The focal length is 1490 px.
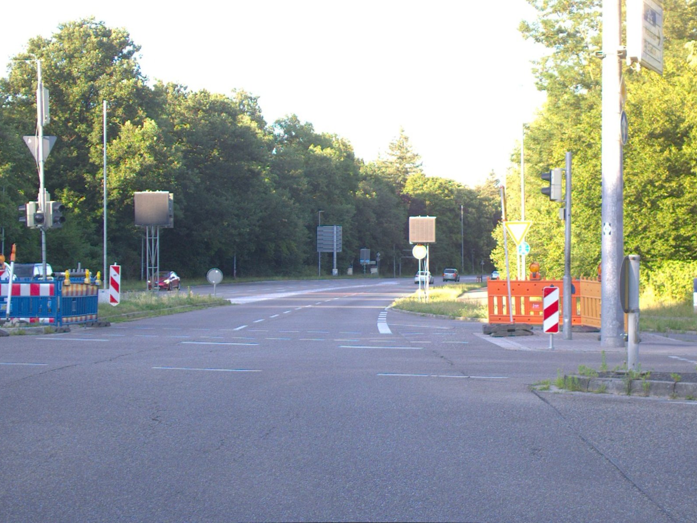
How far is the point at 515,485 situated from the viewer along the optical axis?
30.3 ft

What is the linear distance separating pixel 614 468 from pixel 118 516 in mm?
3414

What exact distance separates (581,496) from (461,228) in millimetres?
55262

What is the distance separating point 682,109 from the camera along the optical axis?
175 ft

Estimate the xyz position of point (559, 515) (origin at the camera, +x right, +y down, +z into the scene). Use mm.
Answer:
(1164, 1393, 8253)

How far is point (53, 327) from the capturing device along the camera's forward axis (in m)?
29.5

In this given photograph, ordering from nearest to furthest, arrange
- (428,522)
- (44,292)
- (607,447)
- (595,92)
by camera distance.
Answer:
1. (428,522)
2. (607,447)
3. (44,292)
4. (595,92)

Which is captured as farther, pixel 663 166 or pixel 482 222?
pixel 663 166

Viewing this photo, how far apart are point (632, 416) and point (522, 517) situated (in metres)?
5.03

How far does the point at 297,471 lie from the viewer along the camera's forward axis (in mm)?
9893

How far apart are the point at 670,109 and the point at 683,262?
19.5ft

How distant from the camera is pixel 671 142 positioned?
51.9 meters

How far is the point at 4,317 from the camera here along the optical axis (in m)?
31.0

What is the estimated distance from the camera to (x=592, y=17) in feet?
235

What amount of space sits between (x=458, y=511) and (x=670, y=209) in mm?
45195

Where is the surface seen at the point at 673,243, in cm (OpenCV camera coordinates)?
(1102, -62, 5058)

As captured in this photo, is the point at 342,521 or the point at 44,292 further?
the point at 44,292

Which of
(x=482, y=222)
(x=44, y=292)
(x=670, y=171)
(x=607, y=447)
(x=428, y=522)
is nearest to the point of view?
(x=428, y=522)

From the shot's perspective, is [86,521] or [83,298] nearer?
[86,521]

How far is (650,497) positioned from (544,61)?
66.6 m

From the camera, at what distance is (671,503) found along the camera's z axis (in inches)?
342

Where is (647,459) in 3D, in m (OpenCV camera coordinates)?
(2.10, 1.38, 10.50)

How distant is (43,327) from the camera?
96.3ft
